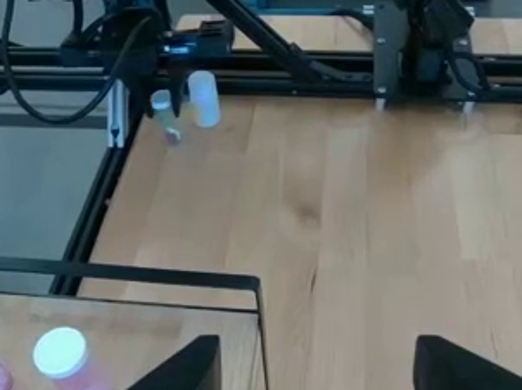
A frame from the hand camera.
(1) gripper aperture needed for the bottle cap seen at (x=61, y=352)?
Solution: ~1.1 in
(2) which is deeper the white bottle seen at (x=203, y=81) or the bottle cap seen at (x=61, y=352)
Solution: the white bottle
